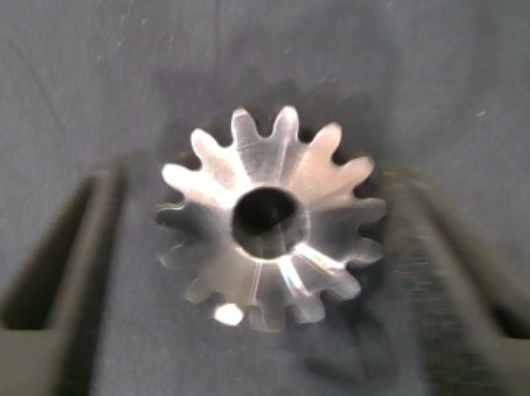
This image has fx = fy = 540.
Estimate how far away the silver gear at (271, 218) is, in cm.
13.6
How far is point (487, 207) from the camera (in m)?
0.142
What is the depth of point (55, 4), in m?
0.142
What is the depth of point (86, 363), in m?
0.083
